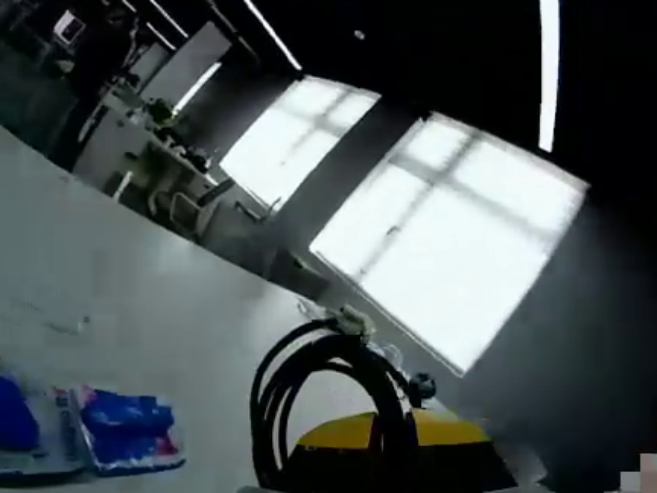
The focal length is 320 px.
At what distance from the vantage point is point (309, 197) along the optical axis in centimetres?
320.4

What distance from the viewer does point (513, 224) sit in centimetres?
217.1

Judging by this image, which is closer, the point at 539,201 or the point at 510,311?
the point at 510,311

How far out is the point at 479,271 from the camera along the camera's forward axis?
2.169 meters

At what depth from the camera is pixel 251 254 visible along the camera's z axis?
1568mm

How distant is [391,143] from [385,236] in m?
1.012

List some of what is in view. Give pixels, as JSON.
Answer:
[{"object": "black coiled cable", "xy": [324, 388]}, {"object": "white bench", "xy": [66, 289]}, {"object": "smaller blue-and-red packet", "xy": [128, 429]}]

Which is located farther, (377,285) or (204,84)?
(204,84)

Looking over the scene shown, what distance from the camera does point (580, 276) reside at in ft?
5.595

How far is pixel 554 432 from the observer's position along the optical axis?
1376 mm

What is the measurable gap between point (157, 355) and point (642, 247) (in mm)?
2715

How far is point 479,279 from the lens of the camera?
2.145 meters

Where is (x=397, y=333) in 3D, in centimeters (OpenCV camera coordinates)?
(49.1, 63.3, 222.7)

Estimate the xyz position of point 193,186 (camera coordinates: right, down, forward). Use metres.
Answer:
(-1.463, -0.648, 3.205)

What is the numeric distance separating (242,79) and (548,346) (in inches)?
238.16

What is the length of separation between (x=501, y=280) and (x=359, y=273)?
113.5 centimetres

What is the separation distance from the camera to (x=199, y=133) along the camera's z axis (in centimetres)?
508.5
